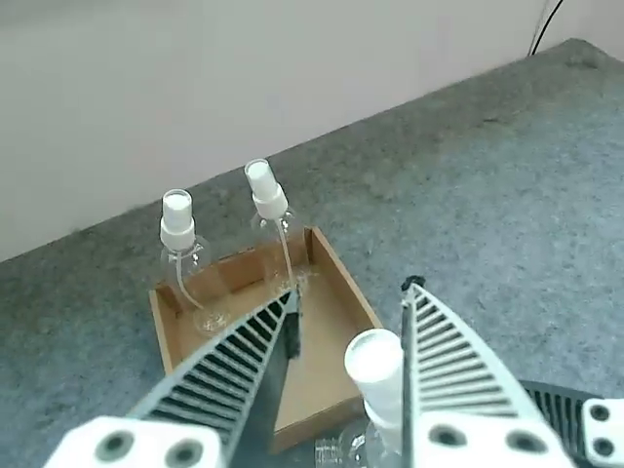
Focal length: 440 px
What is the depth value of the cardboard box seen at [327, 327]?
Roughly 37.1 centimeters.
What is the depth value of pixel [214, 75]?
Roughly 45.0 centimeters.
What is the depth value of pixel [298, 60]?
Roughly 48.4 centimeters.
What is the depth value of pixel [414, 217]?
Roughly 44.9 centimeters.
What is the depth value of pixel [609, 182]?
Roughly 45.6 centimeters.
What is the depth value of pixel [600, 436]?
Roughly 13.4 centimeters.
